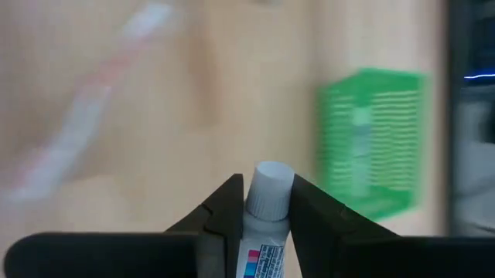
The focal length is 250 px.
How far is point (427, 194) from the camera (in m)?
0.403
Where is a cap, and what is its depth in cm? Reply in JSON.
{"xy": [268, 195], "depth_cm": 8.7}
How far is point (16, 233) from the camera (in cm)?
16.1
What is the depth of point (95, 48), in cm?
17.1
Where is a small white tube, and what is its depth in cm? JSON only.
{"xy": [265, 232], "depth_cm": 8.8}
